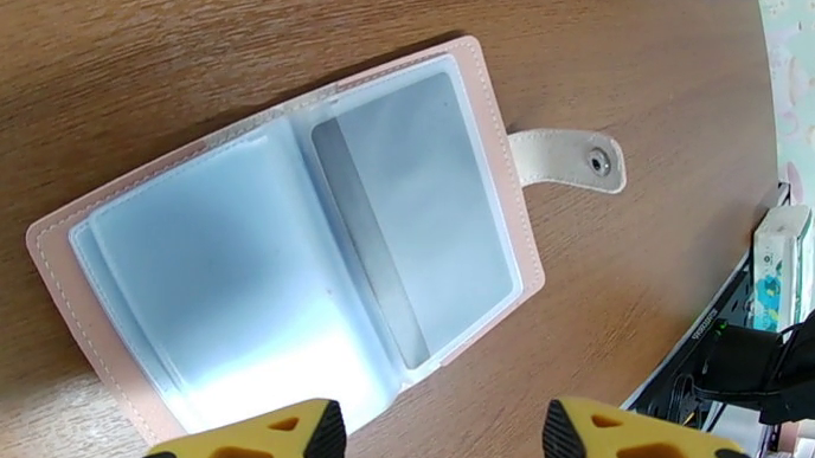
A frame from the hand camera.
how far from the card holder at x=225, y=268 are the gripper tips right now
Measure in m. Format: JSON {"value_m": 0.072}
